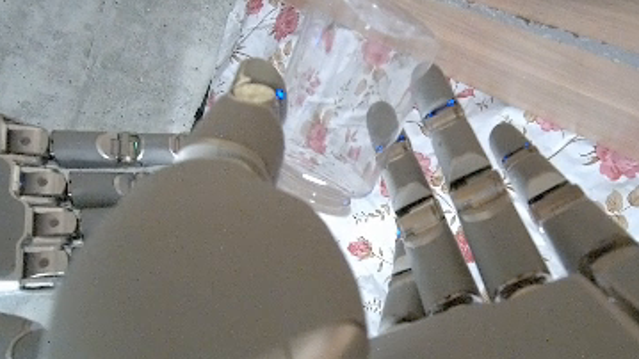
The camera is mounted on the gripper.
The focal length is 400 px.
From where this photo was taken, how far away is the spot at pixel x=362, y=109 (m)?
0.140 meters
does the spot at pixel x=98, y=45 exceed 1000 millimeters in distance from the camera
no
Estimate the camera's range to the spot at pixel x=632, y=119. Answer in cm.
28.2 centimeters
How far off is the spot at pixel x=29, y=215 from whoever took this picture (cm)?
22.3 centimeters
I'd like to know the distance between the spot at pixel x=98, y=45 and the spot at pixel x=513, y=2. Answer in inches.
30.6 inches
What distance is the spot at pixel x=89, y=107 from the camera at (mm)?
835 millimeters
